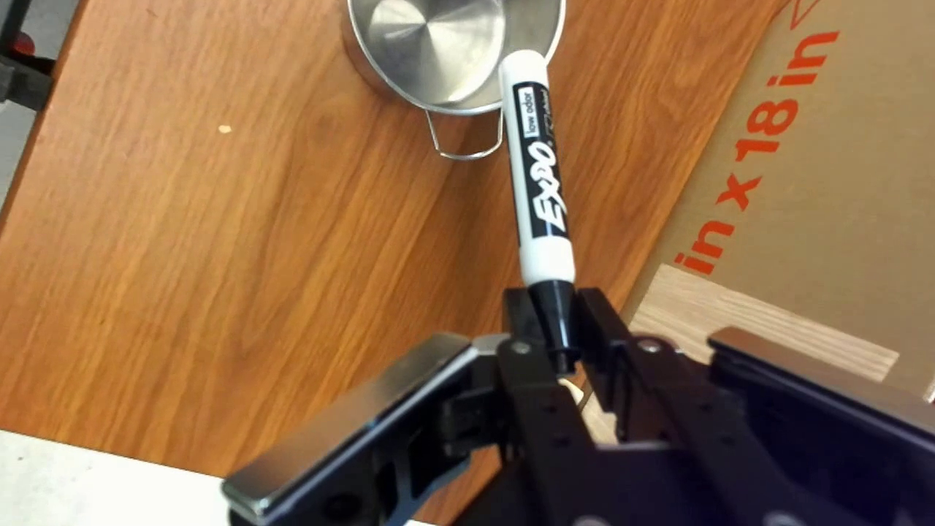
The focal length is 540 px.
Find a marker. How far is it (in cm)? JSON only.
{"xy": [546, 256], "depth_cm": 16.8}
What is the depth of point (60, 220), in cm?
25.8
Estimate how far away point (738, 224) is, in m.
0.312
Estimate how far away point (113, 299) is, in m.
0.272
